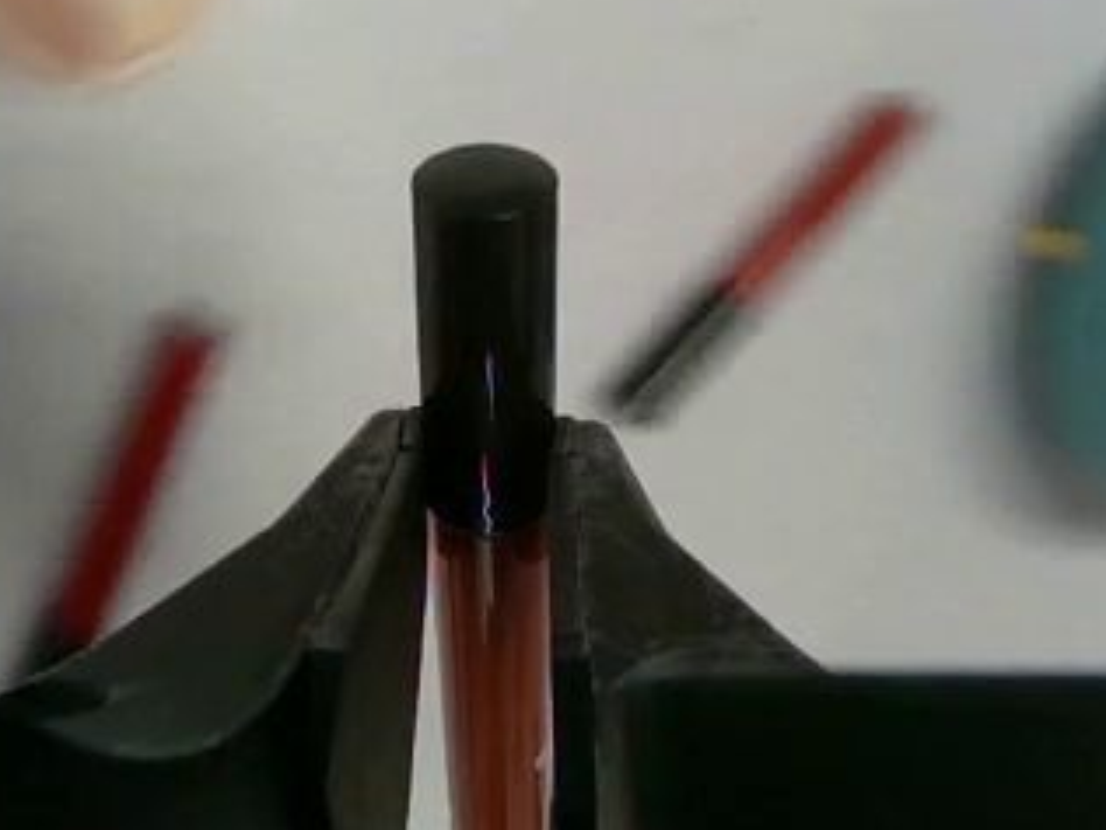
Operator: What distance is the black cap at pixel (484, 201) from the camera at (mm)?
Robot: The depth is 123 mm.
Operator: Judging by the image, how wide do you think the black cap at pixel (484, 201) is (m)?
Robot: Just about 0.013 m.
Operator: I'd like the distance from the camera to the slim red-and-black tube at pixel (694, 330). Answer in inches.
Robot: Looks like 13.6 in.
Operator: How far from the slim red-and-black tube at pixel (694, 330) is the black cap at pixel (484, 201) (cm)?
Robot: About 22.7 cm.
